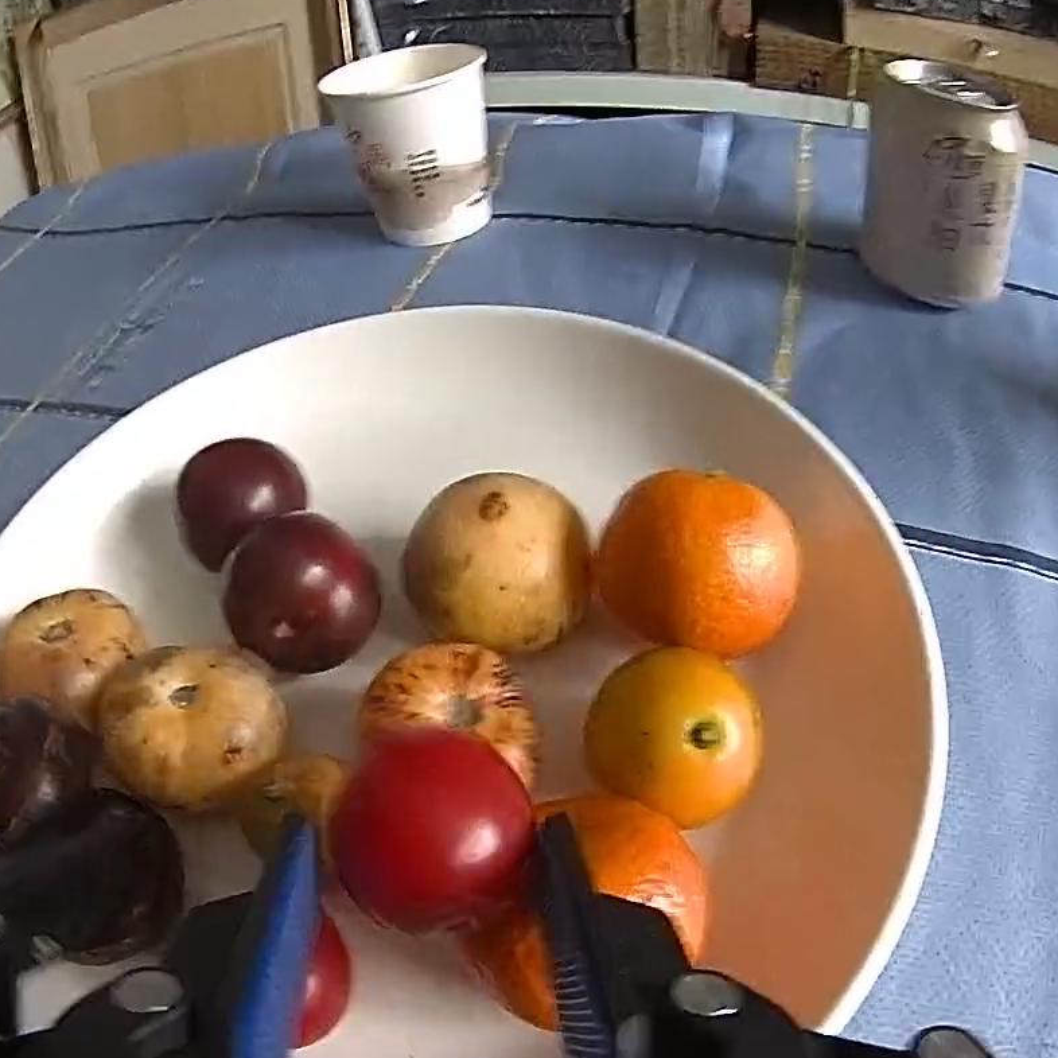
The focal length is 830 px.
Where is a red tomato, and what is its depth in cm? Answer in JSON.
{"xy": [434, 829], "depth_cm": 11.6}
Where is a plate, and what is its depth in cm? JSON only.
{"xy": [427, 358], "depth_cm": 25.5}
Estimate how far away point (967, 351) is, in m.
0.252
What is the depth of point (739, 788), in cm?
15.1
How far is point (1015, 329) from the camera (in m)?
0.255
